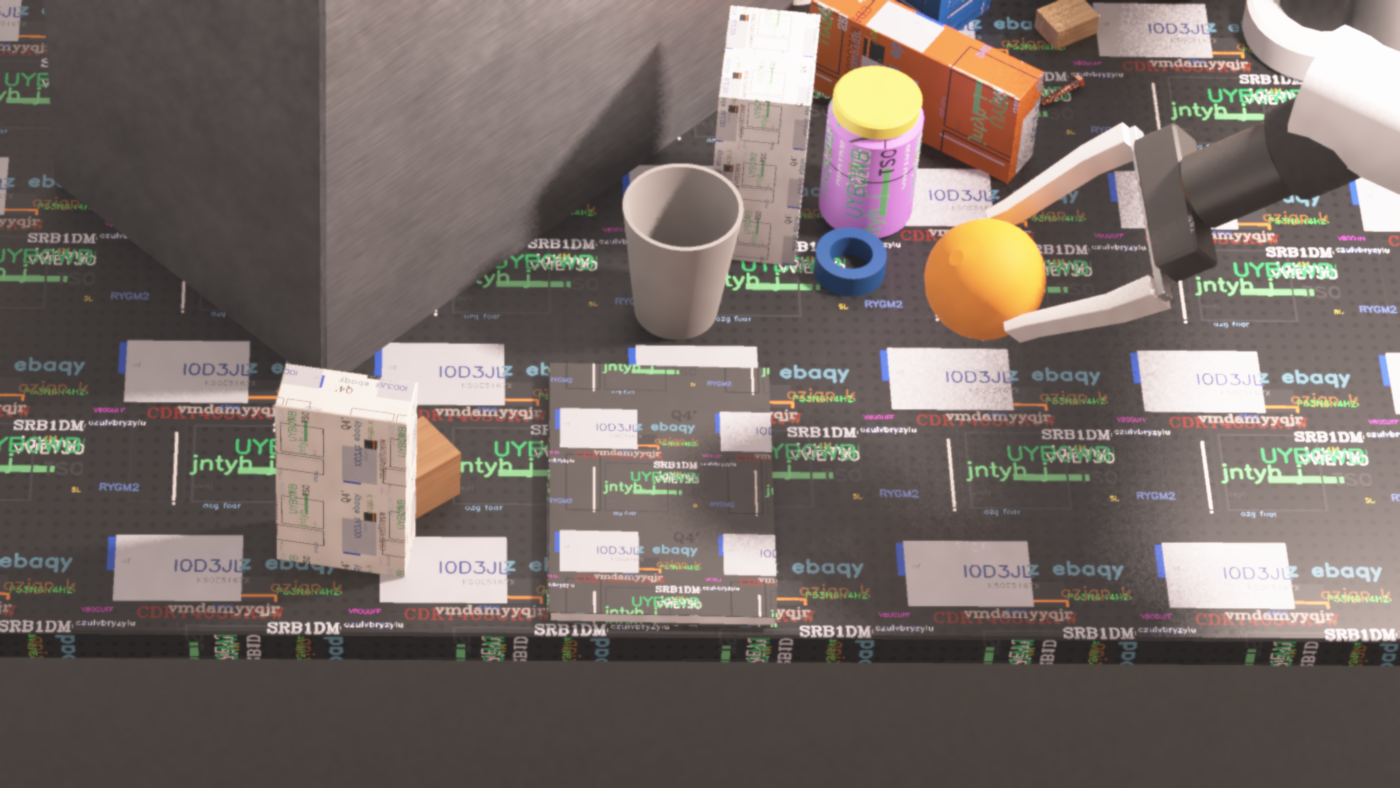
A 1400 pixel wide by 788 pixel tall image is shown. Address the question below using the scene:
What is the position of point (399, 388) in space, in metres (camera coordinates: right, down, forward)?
(-0.202, -0.004, 3.327)

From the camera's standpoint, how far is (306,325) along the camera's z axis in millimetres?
3505

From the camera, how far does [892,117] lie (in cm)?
358.3

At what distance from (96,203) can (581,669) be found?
870mm

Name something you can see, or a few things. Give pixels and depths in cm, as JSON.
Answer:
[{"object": "book", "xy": [660, 496], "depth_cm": 347.2}]

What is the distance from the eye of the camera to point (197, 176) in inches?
137.87

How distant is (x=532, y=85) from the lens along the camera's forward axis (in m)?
3.520

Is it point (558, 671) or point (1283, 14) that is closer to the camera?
point (1283, 14)

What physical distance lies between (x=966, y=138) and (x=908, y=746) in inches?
30.51

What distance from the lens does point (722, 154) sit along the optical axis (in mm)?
3564

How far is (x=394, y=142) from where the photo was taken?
3.421 metres

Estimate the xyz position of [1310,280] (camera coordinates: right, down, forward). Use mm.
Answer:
(451, -84, 3662)

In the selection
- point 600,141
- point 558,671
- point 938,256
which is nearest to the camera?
point 938,256

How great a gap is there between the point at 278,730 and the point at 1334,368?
3.631ft

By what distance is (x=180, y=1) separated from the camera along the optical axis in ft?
11.111

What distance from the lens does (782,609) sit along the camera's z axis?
3425 mm

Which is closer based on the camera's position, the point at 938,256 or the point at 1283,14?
the point at 938,256

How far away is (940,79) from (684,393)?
0.333 m
